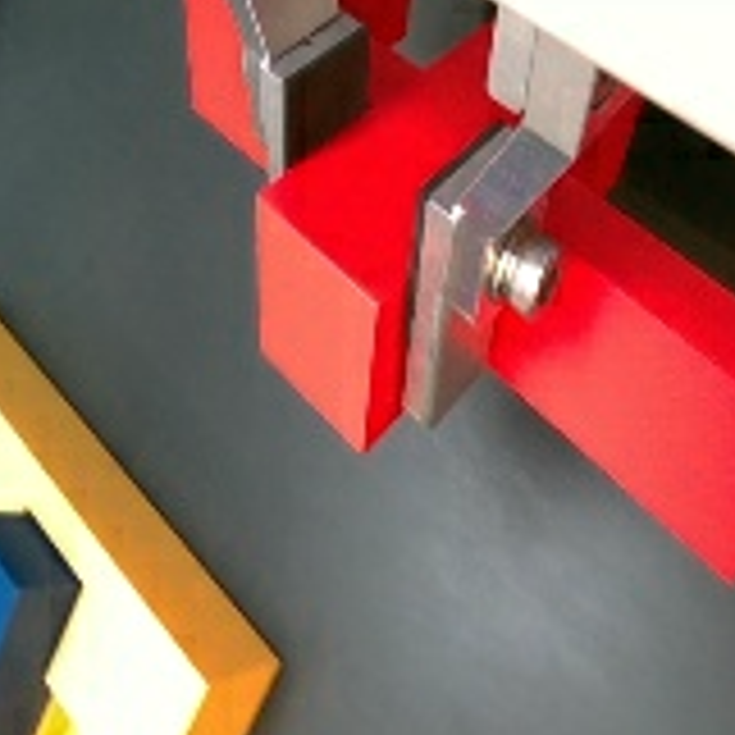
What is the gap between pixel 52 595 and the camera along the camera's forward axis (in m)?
0.246

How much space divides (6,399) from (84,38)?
0.492 ft

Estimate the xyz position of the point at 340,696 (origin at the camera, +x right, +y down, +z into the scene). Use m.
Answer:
(-0.011, 0.095, 0.269)

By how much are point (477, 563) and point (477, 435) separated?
35 mm

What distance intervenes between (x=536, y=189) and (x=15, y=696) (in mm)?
232

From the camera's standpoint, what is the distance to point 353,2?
0.714 ft

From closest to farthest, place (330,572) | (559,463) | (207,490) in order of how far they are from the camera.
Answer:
(559,463) → (330,572) → (207,490)

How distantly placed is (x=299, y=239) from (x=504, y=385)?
0.450ft

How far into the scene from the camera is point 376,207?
14.6 centimetres

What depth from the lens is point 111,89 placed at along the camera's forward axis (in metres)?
0.352

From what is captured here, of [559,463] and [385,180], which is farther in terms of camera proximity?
[559,463]

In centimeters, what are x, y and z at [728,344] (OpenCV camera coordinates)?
(6.6, -0.3, 13.5)

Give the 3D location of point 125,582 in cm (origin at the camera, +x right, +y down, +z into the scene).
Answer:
(-8.7, 5.8, 24.8)

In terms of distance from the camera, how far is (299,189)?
0.147 meters

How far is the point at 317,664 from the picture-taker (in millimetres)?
274

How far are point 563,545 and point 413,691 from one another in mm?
68

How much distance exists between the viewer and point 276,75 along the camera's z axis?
0.463 feet

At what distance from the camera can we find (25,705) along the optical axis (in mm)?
256

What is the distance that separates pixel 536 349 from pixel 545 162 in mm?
40

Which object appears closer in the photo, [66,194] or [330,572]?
[330,572]

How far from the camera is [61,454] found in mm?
289

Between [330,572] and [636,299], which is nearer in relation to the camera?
[636,299]

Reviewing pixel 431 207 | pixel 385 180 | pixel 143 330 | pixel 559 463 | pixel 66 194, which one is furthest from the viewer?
pixel 66 194
